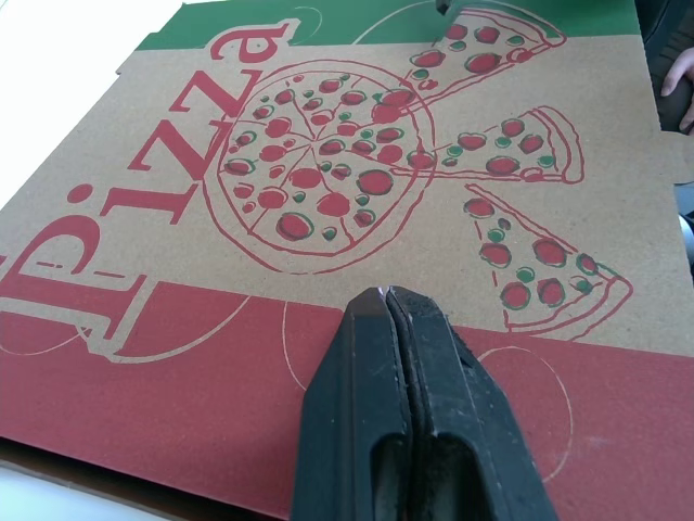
Need depth of the point at [422, 356] from the camera.
1. 3 inches
2. 11 inches
3. 6 inches
4. 22 inches
Answer:
1. 3 inches
Need depth of the point at [677, 294] from the camera.
1. 2 inches
2. 4 inches
3. 1 inch
Answer:
2. 4 inches
Need depth of the point at [466, 125] from the camera.
1. 3 inches
2. 1 inch
3. 5 inches
4. 11 inches
Answer:
3. 5 inches
Need depth of the point at [130, 472] from the camera.
1. 4 inches
2. 7 inches
Answer:
1. 4 inches
Need depth of the point at [205, 136] from the camera.
1. 11 inches
2. 3 inches
3. 6 inches
Answer:
3. 6 inches
Need depth of the point at [348, 131] from the camera.
1. 3 inches
2. 6 inches
3. 12 inches
Answer:
2. 6 inches
How far back from the lens is the point at [48, 327]? In inches, please. Round it.
Answer:
5 inches
